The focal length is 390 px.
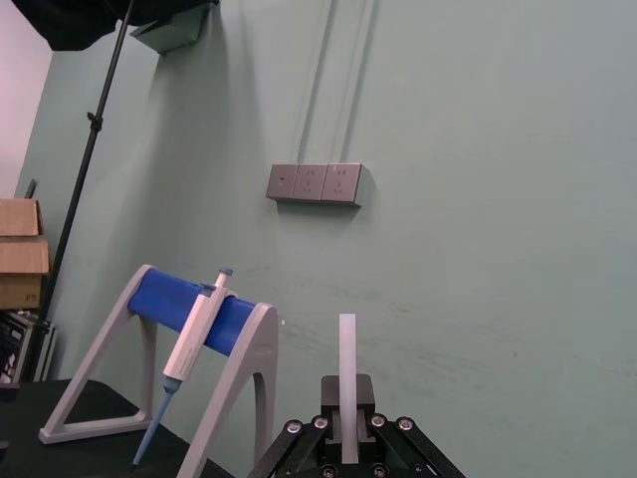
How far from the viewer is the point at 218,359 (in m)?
1.031

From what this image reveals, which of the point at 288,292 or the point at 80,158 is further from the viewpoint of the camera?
the point at 80,158

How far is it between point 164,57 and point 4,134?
1413mm

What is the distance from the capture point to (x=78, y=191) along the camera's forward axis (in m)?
1.086

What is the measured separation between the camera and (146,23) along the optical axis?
3.872 ft

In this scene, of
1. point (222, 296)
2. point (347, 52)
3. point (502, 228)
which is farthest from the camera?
point (347, 52)

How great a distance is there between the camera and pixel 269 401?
490mm

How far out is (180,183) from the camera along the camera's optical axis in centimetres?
128.7

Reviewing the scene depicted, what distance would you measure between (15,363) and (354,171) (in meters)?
1.506

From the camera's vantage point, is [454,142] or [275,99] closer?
[454,142]

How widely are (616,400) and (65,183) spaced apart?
221.1cm

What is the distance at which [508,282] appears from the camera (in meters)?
0.667

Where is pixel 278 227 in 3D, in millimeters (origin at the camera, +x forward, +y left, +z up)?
(994, 112, 45)

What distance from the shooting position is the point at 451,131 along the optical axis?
2.541ft

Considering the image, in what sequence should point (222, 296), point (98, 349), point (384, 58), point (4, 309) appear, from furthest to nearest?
point (4, 309), point (384, 58), point (98, 349), point (222, 296)

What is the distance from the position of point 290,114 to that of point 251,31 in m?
0.384

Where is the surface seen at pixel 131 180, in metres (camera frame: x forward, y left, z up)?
(1.488, 0.726, 0.246)

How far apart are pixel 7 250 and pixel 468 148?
1766mm

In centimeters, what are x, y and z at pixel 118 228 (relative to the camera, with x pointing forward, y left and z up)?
(147.9, 77.2, 6.4)

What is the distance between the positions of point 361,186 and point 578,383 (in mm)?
524

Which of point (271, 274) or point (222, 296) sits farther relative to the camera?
point (271, 274)

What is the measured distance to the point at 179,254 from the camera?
1.220 meters

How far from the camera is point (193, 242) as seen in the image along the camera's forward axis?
46.82 inches
